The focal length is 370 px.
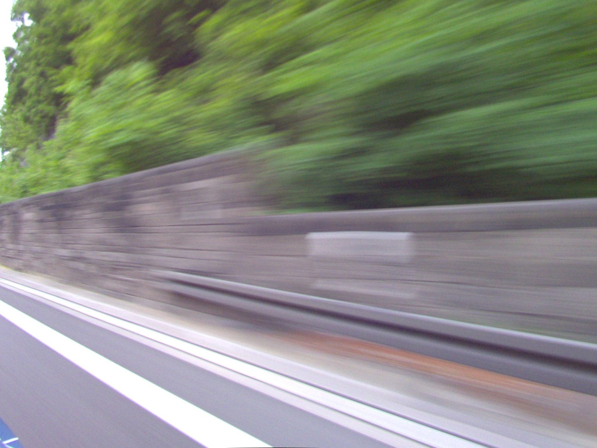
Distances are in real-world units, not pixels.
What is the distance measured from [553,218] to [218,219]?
4009 mm

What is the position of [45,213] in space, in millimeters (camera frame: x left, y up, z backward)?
(7550, 304, -10672)

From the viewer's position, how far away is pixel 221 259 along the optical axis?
5.36m

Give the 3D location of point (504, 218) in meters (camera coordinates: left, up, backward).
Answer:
(-2.06, 0.06, -3.86)

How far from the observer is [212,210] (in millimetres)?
5502

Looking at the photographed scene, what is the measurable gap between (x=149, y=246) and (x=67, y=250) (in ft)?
13.9

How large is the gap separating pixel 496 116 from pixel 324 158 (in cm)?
258

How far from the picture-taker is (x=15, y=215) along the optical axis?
13.1 m

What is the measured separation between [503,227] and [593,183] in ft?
14.2

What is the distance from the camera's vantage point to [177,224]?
6.10 m

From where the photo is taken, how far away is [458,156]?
19.4 ft

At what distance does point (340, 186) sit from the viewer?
21.2 ft

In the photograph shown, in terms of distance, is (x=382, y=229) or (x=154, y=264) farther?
(x=154, y=264)

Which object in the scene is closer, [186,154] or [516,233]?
[516,233]

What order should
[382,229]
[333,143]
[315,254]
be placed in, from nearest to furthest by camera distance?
[382,229] → [315,254] → [333,143]

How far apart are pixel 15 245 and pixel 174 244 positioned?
1067 centimetres

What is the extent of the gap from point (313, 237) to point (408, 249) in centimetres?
114

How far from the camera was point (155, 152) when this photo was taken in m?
11.7

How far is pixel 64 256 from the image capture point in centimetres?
959

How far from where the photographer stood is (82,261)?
28.5 ft

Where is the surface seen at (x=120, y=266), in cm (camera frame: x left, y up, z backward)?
(360, -84, -732)

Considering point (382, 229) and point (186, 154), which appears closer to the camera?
point (382, 229)

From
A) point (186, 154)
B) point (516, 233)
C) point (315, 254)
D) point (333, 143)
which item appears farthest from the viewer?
point (186, 154)
